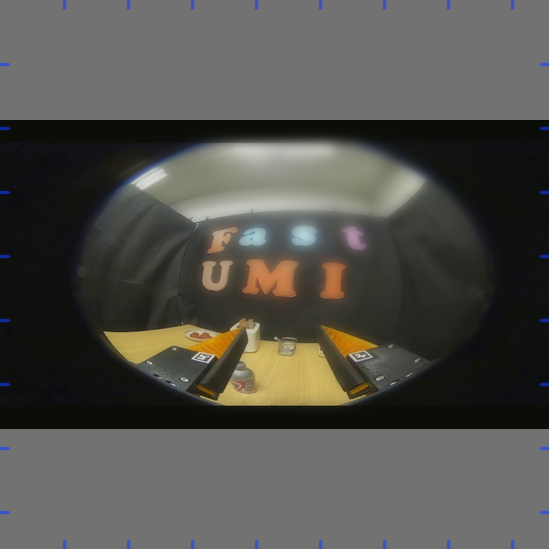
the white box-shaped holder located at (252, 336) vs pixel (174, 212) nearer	the white box-shaped holder located at (252, 336)
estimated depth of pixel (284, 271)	96.2 cm
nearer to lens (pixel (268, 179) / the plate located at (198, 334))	the plate located at (198, 334)
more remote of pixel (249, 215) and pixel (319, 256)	pixel (249, 215)
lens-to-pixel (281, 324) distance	90.6 cm
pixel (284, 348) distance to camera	64.8 cm
